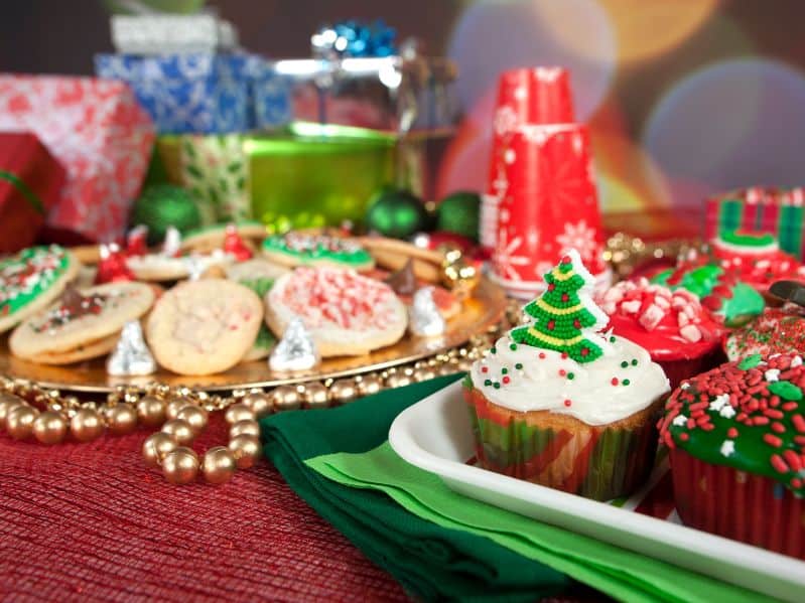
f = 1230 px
dist the white frosting swirl located at [584, 387] to the blue patterned gift box located at [204, 90]? Answer in cm. Digits only.
45.6
is the cupcake with candy tree decoration located at [567, 396] more distant from the lens than the blue patterned gift box located at [204, 90]
Yes or no?
no
camera to point [307, 10] distance pls
Answer in cm. Digits only.
112.8
Is the white frosting swirl located at [584, 387] nearer than 95 centimetres to the camera or not? Yes or no?
yes
Does point [120, 493] appear closer to the camera than point [51, 229] in this picture? Yes or no?
yes
What's the straight distance from point [51, 229] over to the cupcake with candy tree decoration located at [567, 396]? Answer in cm. Digits only.
40.3
